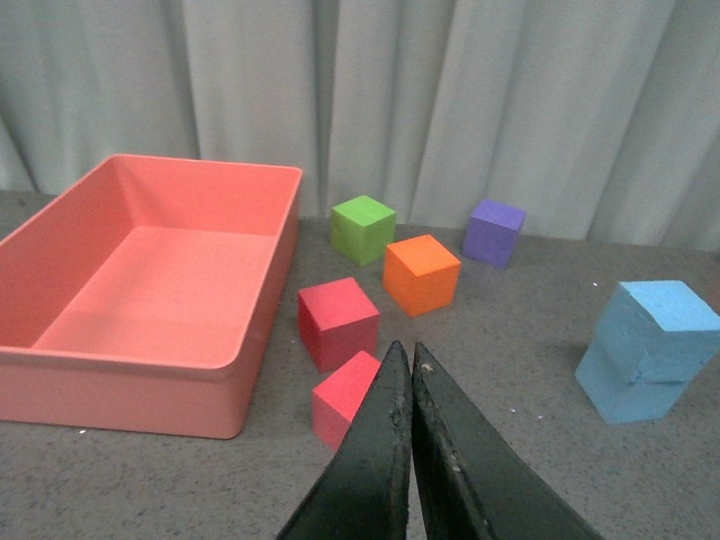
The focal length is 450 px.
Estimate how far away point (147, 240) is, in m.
0.595
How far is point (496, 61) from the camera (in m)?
0.526
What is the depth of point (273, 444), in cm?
36.8
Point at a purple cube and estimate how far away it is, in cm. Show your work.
Position in the image: (496, 222)
Opposite edges: (483, 261), (502, 204)
Apparent span = √((502 − 483)² + (261 − 204)²) = 60 px
Actual span ≈ 8.1 cm
Depth = focal length × actual span / apparent span = 450 × 8.1 / 60 = 60.8 cm
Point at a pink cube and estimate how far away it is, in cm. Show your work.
Position in the image: (339, 396)
Opposite edges: (317, 435), (360, 351)
Apparent span = √((360 − 317)² + (435 − 351)²) = 94 px
Actual span ≈ 7.7 cm
Depth = focal length × actual span / apparent span = 450 × 7.7 / 94 = 36.9 cm
